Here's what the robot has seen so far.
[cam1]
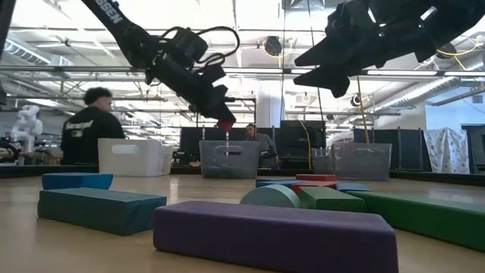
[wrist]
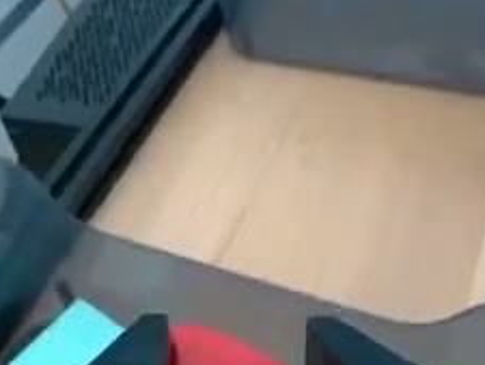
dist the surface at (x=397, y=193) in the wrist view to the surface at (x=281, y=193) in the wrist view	0.05 metres
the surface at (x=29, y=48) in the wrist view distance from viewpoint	1.81 metres
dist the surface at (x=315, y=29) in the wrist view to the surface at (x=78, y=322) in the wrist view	0.19 metres
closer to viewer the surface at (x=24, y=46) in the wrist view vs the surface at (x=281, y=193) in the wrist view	the surface at (x=281, y=193) in the wrist view
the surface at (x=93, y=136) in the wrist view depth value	0.32 metres
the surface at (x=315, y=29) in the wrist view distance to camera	0.35 metres
